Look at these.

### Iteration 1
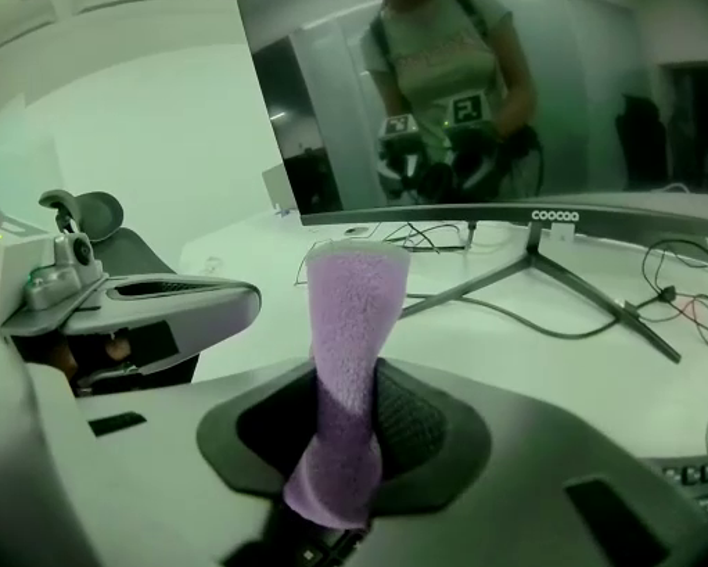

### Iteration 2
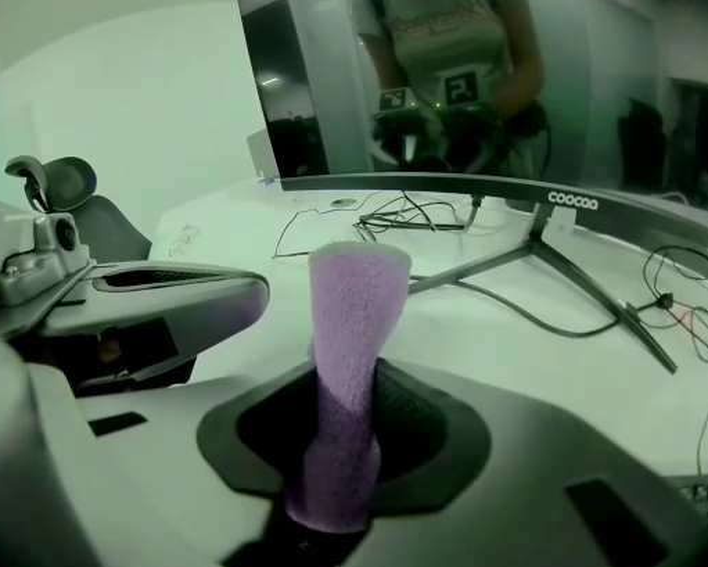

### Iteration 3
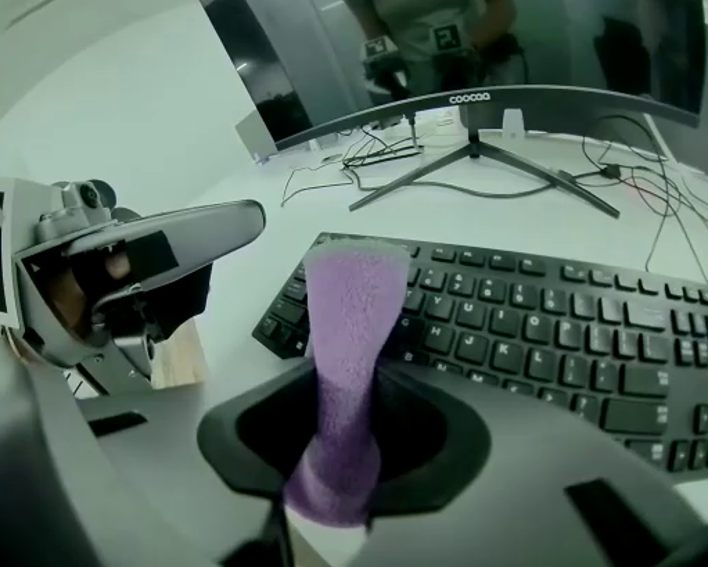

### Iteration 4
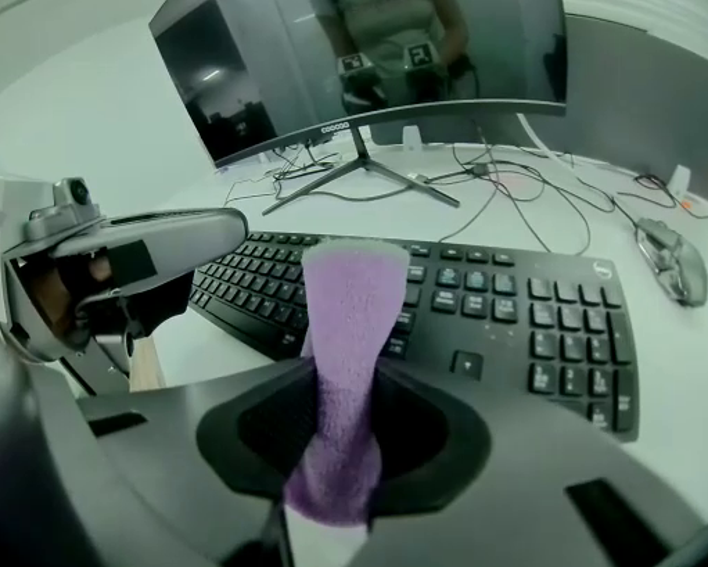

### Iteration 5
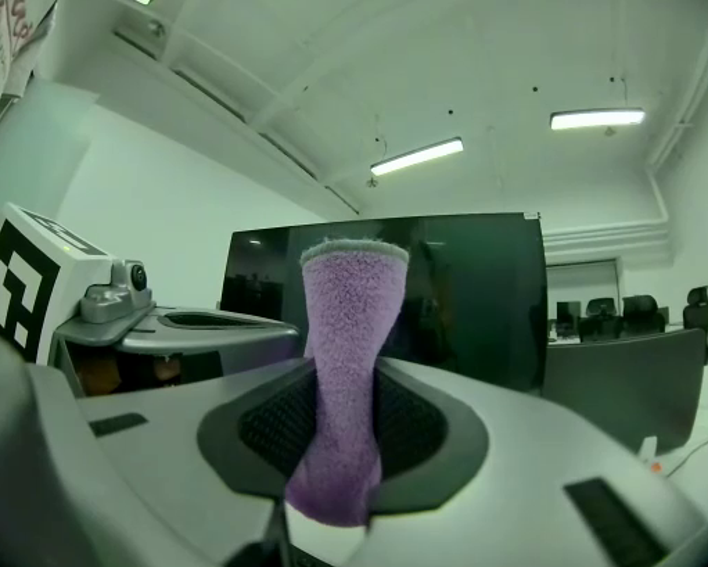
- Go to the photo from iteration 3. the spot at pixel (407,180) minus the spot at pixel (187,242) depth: 18.7 centimetres
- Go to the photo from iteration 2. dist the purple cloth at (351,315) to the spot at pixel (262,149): 110.7 centimetres
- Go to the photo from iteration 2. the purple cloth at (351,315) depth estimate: 9.8 centimetres
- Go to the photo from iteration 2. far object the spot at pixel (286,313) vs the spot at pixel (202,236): the spot at pixel (202,236)
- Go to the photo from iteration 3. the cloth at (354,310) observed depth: 9.8 centimetres
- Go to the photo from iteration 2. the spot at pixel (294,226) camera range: 41.4 centimetres
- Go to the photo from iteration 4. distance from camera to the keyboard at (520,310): 11.1 centimetres
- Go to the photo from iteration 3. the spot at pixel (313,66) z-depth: 18.1 centimetres
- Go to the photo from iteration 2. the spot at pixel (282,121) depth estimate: 18.6 centimetres
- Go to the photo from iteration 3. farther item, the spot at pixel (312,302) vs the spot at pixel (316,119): the spot at pixel (316,119)
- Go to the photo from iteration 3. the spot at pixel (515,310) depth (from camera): 10.4 centimetres
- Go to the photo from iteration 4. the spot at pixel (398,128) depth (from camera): 39.0 centimetres
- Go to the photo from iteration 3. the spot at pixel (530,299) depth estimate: 10.3 centimetres
